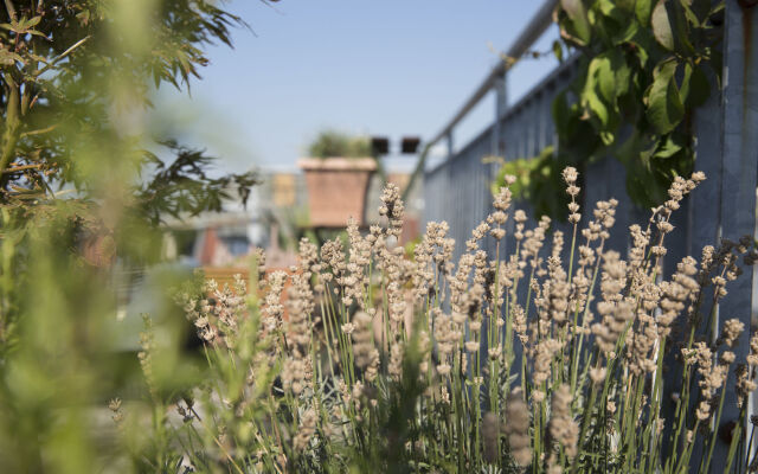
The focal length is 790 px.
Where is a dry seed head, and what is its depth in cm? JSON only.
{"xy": [518, 428], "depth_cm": 49.7}
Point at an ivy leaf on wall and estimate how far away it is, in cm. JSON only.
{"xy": [663, 98], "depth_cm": 75.1}
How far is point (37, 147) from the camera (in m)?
0.725
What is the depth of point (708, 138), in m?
0.744
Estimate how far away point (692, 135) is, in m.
0.769
